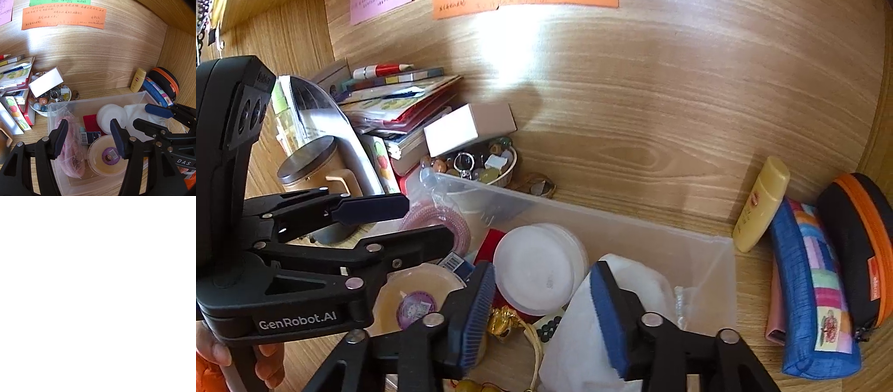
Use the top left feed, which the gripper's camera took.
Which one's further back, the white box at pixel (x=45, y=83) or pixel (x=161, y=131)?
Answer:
the white box at pixel (x=45, y=83)
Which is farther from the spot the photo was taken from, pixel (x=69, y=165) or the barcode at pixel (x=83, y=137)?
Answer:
the barcode at pixel (x=83, y=137)
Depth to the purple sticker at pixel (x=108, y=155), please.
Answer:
115 mm
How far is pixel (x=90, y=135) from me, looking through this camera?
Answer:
171 mm
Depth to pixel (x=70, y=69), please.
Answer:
243 mm
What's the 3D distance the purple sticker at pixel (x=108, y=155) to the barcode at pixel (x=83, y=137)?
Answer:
66 mm
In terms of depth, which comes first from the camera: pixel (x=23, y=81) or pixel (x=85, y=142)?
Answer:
pixel (x=23, y=81)
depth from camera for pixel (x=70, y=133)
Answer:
126 mm
